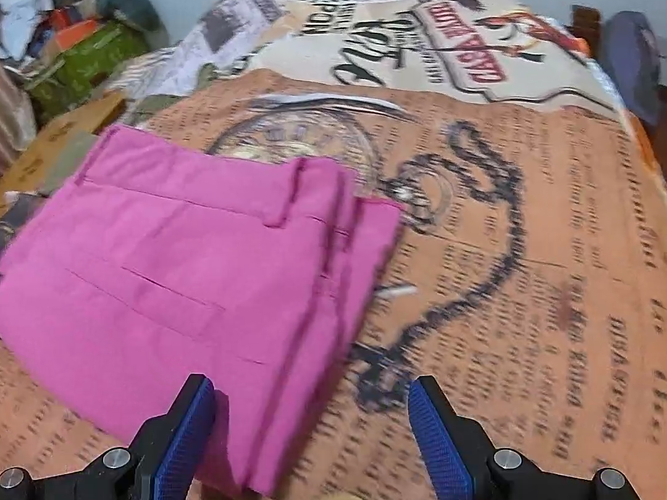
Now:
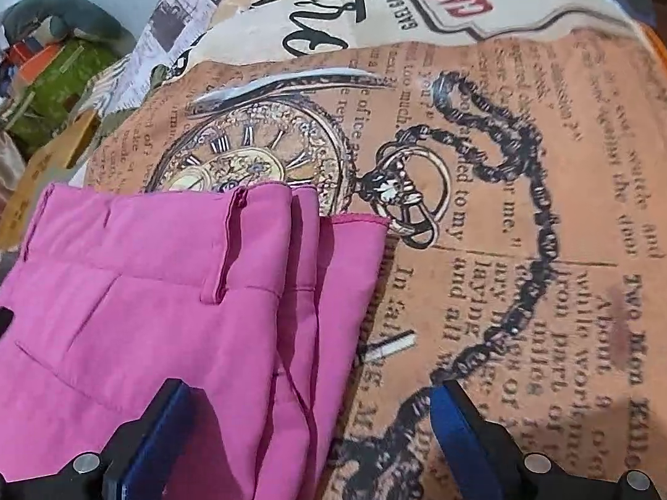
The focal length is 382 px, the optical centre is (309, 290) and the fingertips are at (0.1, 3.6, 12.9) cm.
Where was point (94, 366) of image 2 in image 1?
[162, 261]
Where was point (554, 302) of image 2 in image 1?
[517, 283]
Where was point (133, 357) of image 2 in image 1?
[202, 257]
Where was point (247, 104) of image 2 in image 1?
[302, 109]
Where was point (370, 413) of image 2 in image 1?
[379, 331]
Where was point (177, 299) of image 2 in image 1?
[243, 223]
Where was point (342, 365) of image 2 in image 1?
[364, 292]
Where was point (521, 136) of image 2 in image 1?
[508, 175]
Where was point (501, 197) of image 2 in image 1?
[486, 212]
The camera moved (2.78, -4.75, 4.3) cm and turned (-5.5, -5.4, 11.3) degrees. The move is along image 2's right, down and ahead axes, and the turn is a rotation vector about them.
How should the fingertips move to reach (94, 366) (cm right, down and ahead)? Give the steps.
Match in image 1: (162, 261)
Lens distortion: too large to triangulate
Estimated depth: about 12.6 cm
Right of the camera: about -8.1 cm
Down from the camera: about 2.9 cm
Offset = (right, down, depth) - fingertips = (-8.1, 2.9, 12.6) - (0.1, 3.6, 12.9) = (-8.2, -0.7, -0.3) cm
Between the fingers? no
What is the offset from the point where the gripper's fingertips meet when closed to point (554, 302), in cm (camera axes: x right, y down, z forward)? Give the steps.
Match in image 1: (517, 283)
Lens distortion: too large to triangulate
Estimated depth: about 12.1 cm
Right of the camera: about 9.1 cm
Down from the camera: about 0.4 cm
Offset = (right, down, depth) - fingertips = (9.1, 0.4, 12.1) - (0.1, 3.6, 12.9) = (9.0, -3.2, -0.8) cm
Between the fingers? no
